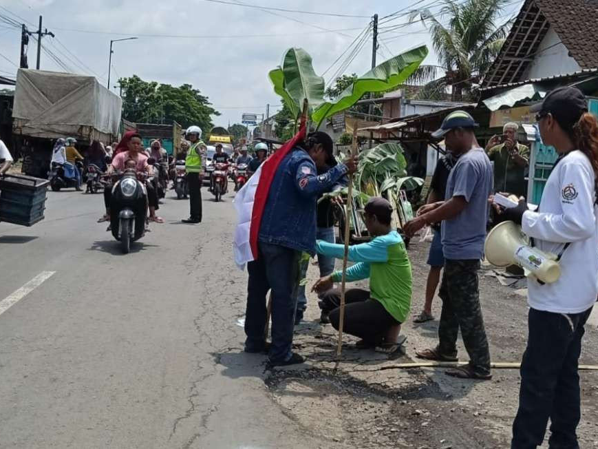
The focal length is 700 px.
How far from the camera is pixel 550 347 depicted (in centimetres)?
330

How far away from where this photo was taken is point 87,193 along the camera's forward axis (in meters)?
20.9

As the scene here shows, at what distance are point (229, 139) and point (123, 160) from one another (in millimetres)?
42022

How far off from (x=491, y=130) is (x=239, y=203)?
1436 centimetres

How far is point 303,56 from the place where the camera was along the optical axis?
5865 millimetres

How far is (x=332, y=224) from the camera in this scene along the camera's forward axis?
7029 millimetres

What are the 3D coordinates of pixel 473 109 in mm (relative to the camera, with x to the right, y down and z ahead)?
(4253, -2791, 17216)

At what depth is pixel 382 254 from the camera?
551cm

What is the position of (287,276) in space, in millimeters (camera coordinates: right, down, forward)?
(-83, 391, 5270)

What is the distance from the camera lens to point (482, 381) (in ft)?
16.7

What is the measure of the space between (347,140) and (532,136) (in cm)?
1997

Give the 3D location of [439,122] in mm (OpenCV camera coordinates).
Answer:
(3960, -2867, 19925)

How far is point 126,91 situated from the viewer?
70.7 metres

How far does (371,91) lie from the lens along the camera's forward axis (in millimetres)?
5482

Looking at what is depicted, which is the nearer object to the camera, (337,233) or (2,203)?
(2,203)

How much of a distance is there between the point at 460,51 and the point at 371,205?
84.1ft

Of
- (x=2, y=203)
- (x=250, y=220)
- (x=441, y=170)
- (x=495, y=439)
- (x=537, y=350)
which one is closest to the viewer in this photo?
(x=537, y=350)

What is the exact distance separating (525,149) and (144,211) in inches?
223

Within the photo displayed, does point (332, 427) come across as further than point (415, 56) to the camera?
No

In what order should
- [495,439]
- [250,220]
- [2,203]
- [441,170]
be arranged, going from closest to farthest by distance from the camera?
[495,439] < [250,220] < [441,170] < [2,203]

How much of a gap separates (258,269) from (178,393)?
4.14ft

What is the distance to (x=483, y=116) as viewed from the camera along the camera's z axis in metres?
19.1

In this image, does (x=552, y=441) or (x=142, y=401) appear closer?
(x=552, y=441)
